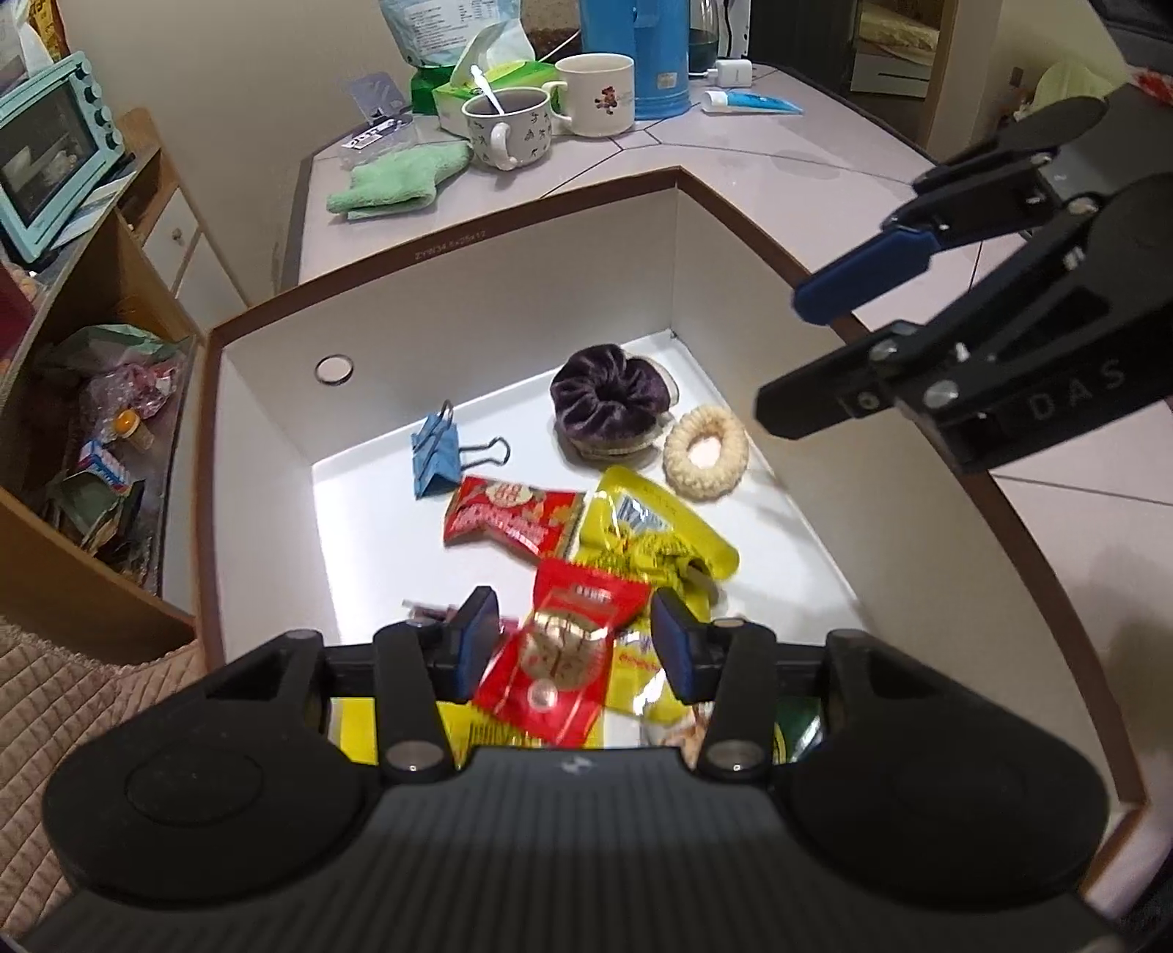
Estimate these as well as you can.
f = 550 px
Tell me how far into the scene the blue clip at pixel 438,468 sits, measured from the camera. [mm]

274

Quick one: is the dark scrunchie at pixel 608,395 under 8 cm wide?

Yes.

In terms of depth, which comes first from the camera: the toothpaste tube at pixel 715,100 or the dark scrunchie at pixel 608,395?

dark scrunchie

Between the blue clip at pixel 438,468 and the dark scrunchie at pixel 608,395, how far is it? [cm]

9.5

